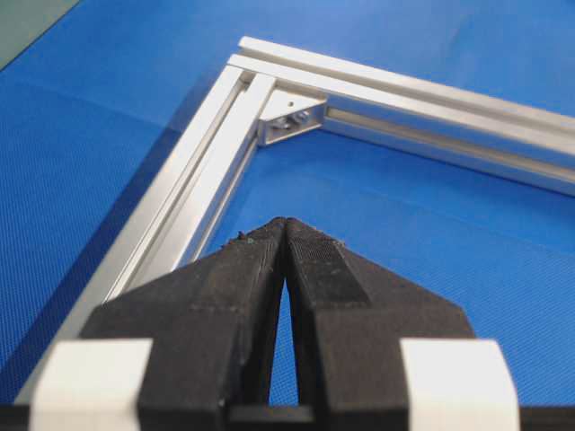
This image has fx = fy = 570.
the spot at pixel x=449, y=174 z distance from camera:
26 cm
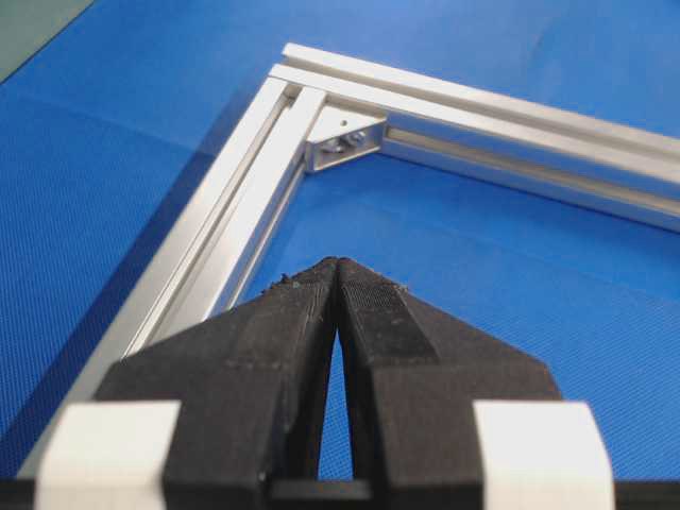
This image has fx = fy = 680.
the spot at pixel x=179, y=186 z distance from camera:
25 cm
